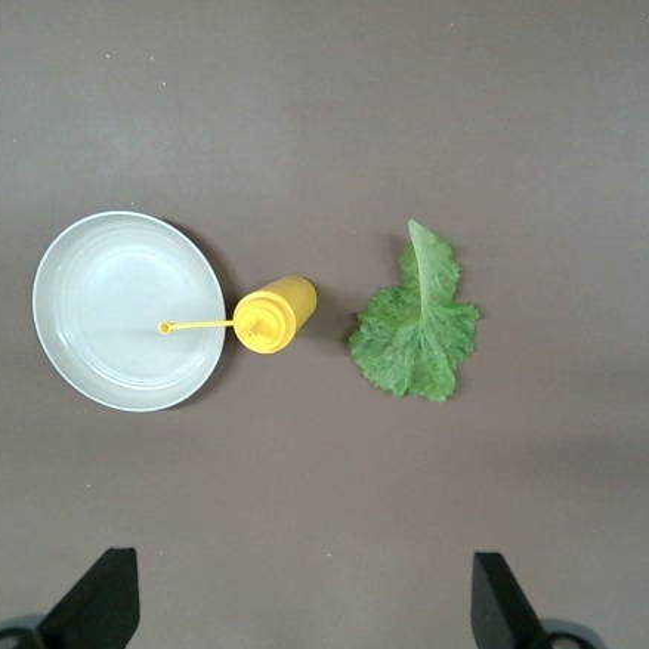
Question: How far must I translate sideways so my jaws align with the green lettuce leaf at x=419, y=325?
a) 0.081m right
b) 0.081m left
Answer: a)

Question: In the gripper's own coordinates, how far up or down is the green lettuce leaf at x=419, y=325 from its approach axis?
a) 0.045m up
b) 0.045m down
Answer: a)

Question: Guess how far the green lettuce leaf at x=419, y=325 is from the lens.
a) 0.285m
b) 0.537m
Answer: b)

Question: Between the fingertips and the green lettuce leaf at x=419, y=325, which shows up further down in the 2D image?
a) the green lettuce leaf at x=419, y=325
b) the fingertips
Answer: b)

